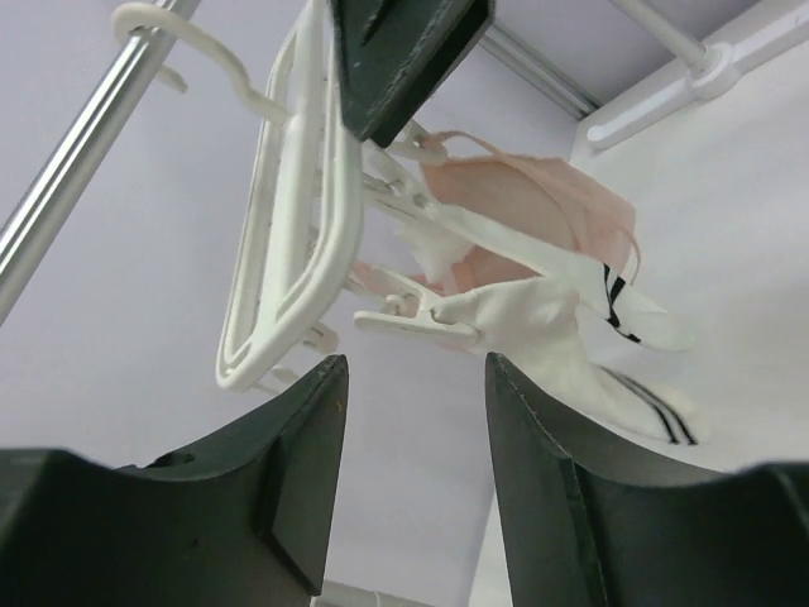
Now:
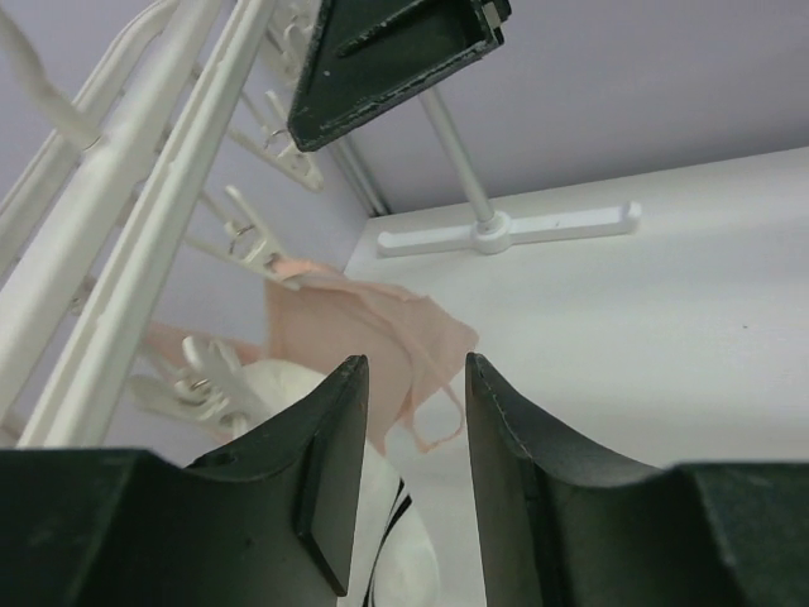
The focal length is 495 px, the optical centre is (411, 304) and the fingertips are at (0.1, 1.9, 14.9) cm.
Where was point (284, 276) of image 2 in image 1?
[427, 154]
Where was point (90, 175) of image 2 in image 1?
[292, 133]
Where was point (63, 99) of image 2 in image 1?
[262, 96]
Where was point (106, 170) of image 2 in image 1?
[300, 127]
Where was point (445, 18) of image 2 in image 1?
out of view
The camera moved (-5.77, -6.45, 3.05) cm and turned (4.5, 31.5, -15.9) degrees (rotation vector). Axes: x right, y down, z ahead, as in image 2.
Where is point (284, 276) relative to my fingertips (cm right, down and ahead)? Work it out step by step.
In image 1: (427, 154)
Lens distortion: small
Without the rotation = (427, 154) rotated by (-4.5, -31.5, 15.9) degrees = (179, 151)
Parallax in y = 151 - 276 = -125 px
Pixels from centre = 151 - 304 = -153 px
Depth = (focal length × move down - pixels from centre × move ahead) / parallax = (495 × (-6.45) - (-153) × 3.05) / (-125) = (-3192.75 - (-466.65)) / (-125) = -2726.1 / (-125) = 21.8 cm
Right of the camera = (x - centre x) × depth / focal length = (284 - 411) × 21.8 / 495 = -5.6 cm
Down from the camera = (y - centre y) × depth / focal length = (276 - 304) × 21.8 / 495 = -1.2 cm
From the fingertips = (right, down, depth) - fingertips = (-5.6, -1.2, 21.8) - (0.1, 1.9, 14.9) = (-5.7, -3.1, 6.9) cm
Between the fingers? no
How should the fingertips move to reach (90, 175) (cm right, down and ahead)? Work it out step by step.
In image 1: (292, 133)
Lens distortion: small
Without the rotation = (292, 133) rotated by (-4.5, -31.5, 15.9) degrees = (5, 51)
Parallax in y = 51 - 175 = -124 px
Pixels from centre = 51 - 304 = -253 px
Depth = (focal length × move down - pixels from centre × move ahead) / parallax = (495 × (-6.45) - (-253) × 3.05) / (-124) = (-3192.75 - (-771.65)) / (-124) = -2421.1 / (-124) = 19.5 cm
Right of the camera ≈ -12.8 cm
Down from the camera ≈ -5.2 cm
From the fingertips = (right, down, depth) - fingertips = (-12.8, -5.2, 19.5) - (0.1, 1.9, 14.9) = (-12.9, -7.1, 4.6) cm
Between the fingers? no
